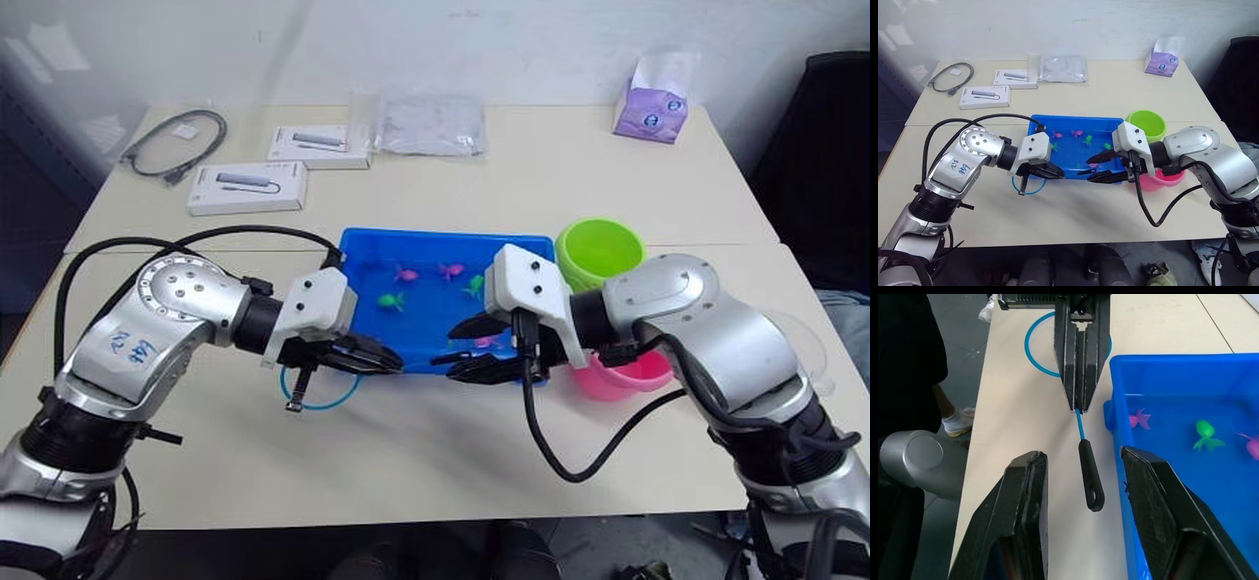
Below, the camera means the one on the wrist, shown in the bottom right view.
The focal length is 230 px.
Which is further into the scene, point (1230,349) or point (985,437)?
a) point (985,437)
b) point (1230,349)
b

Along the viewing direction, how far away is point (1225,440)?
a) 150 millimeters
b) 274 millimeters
b

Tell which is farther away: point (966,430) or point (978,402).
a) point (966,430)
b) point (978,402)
a

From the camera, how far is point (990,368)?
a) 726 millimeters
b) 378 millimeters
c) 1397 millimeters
b

